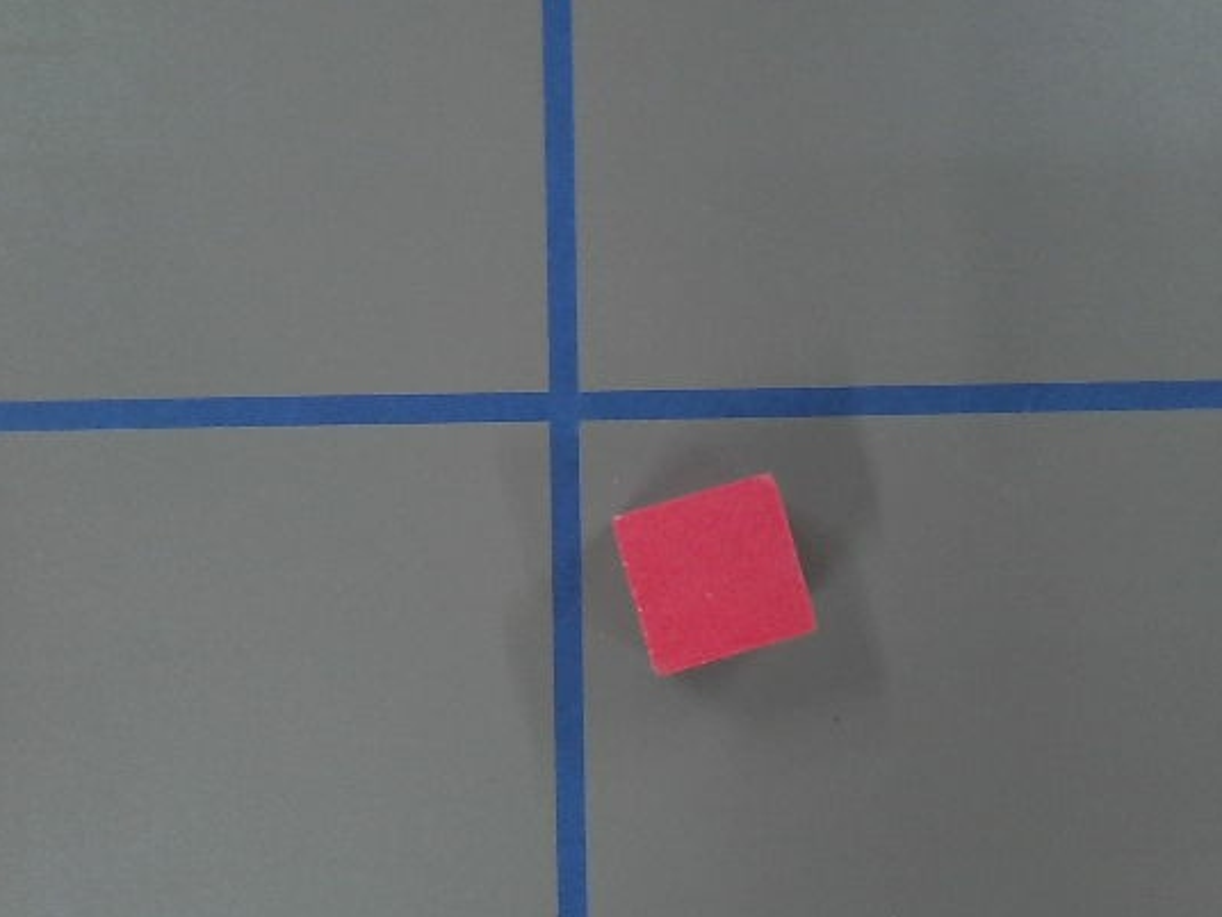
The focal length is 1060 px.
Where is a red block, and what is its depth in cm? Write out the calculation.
Position in the image: (714, 575)
Edge pixels: (631, 598), (795, 551)
Apparent size = √((795 − 631)² + (598 − 551)²) = 171 px
Actual size ≈ 5.0 cm
Distance from the camera = focal length × actual size ÷ apparent size = 1060 × 5.0 ÷ 171 = 31.0 cm
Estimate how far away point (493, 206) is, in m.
0.353
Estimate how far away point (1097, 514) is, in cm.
36.4
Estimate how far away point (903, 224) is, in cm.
35.9
